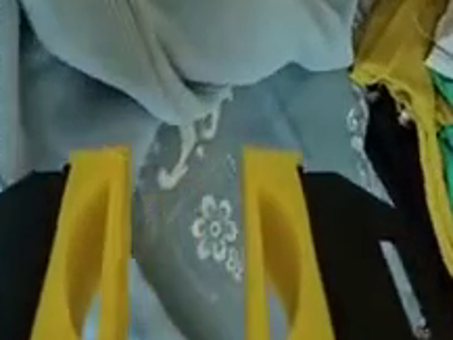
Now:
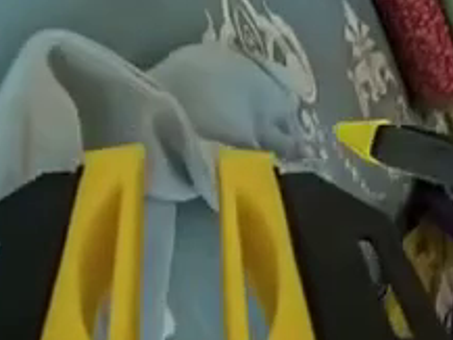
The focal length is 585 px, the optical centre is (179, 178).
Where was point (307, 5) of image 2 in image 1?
out of view
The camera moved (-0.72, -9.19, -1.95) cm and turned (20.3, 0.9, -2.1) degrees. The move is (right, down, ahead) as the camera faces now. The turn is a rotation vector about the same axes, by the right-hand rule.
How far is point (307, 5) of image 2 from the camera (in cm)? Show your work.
Match in image 1: out of view, so can't triangulate
Estimated depth ≈ 61.3 cm
